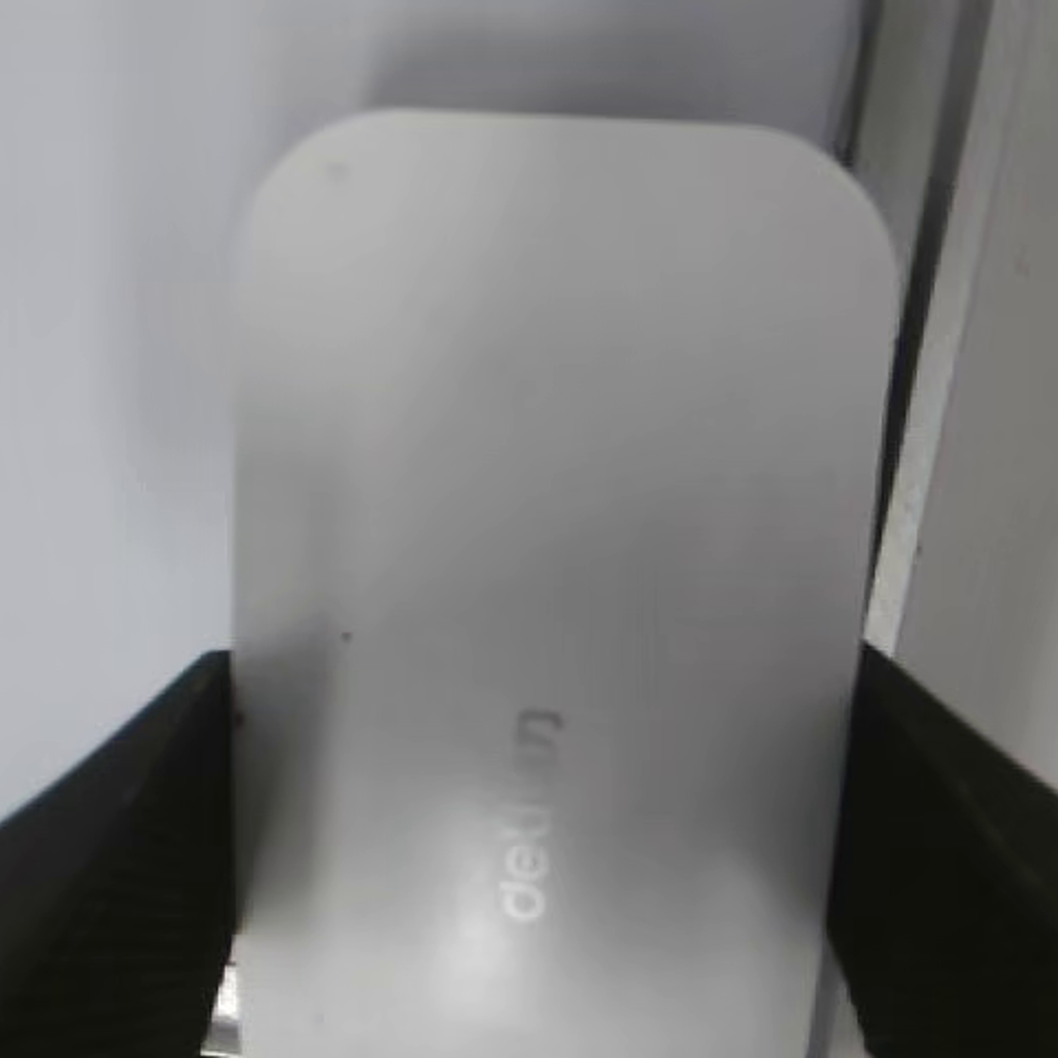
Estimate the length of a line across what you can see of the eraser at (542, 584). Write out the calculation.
Real size ~ 6.2 cm
Endpoints: (237, 583), (863, 587)
Size in pixels = sqrt((863 - 237)**2 + (587 - 583)**2) = 626 px
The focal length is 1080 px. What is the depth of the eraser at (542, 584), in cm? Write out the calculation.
Distance from the camera = focal length * real size / size in pixels = 1080 * 6.2 / 626 = 10.7 cm
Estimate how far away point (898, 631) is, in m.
0.168
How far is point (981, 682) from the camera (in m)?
0.174
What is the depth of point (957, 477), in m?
0.164
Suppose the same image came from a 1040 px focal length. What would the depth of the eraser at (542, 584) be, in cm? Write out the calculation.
Distance from the camera = focal length * real size / size in pixels = 1040 * 6.2 / 626 = 10.3 cm
